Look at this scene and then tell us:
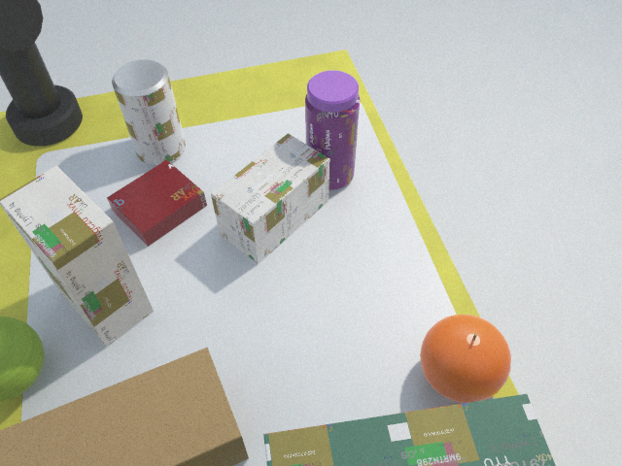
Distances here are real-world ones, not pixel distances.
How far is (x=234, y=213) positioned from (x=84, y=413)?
24.2cm

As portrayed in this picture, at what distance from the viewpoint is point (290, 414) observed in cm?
55.6

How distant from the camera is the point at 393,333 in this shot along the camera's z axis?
0.607 meters

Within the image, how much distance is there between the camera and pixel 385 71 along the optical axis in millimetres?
1830

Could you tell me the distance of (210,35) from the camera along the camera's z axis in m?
1.956

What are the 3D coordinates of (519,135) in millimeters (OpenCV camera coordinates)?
(583, -273, 1654)

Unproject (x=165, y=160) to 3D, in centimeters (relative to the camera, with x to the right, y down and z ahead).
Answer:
(-18.2, -9.0, 72.1)

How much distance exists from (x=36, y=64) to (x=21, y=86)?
0.034m

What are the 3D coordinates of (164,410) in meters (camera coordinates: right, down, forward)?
(-0.125, 0.152, 0.493)

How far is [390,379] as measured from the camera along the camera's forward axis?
57.8 centimetres

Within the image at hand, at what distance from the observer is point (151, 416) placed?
0.490 metres

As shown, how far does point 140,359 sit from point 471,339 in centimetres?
32.6

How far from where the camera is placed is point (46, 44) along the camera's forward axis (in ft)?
6.360

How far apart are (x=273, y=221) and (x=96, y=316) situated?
205 millimetres

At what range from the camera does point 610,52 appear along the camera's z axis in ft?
6.141

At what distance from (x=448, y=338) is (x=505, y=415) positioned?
0.165 meters

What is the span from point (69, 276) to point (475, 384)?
0.365 metres

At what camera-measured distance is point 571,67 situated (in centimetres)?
183.1
